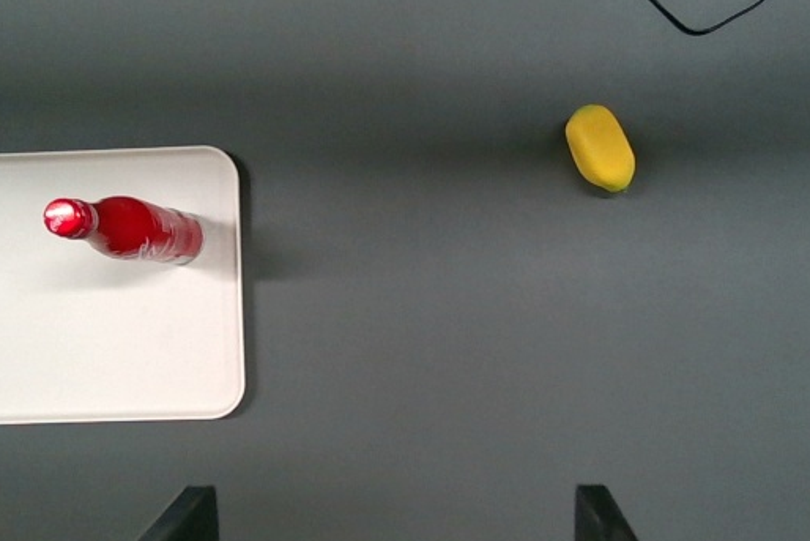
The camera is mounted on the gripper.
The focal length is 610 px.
(1) Nudge the coke bottle seen at (125, 227) a little rightward in the picture: are the yellow lemon seen at (601, 147) and the coke bottle seen at (125, 227) then further apart or closer together?
Options: closer together | further apart
Solution: closer together
(2) Scanning the image column by column from left to right, which do you reach first, the yellow lemon seen at (601, 147) or the coke bottle seen at (125, 227)?
Options: the coke bottle | the yellow lemon
Solution: the coke bottle
(3) In a selfie-style mirrored version of this photo, is the cream tray seen at (59, 343) on the right side?
Options: no | yes
Solution: yes
(4) If the image were cropped to keep only x < width / 2, would the part of the cream tray seen at (59, 343) be cut out?
Options: no | yes
Solution: no
